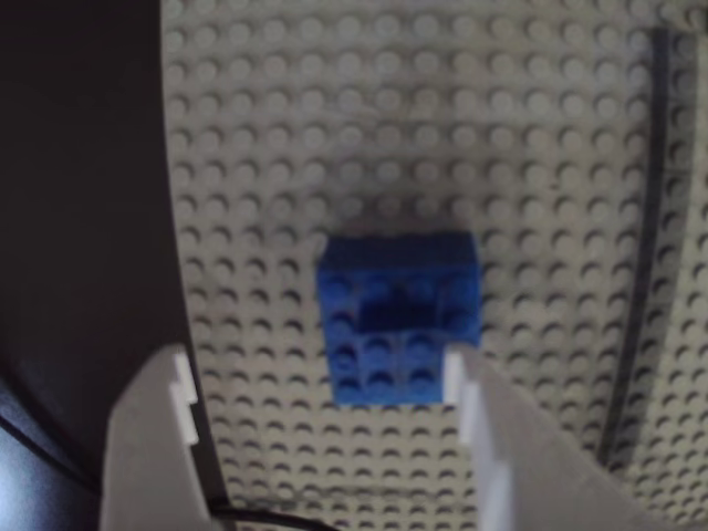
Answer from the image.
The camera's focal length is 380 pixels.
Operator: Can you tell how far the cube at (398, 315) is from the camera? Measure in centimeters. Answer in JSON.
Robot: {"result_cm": 11.5}
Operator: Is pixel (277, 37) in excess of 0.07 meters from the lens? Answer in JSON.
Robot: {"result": true}
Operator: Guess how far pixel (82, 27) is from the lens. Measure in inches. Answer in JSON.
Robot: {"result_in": 4.6}
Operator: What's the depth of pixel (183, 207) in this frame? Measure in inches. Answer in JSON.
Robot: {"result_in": 5.2}
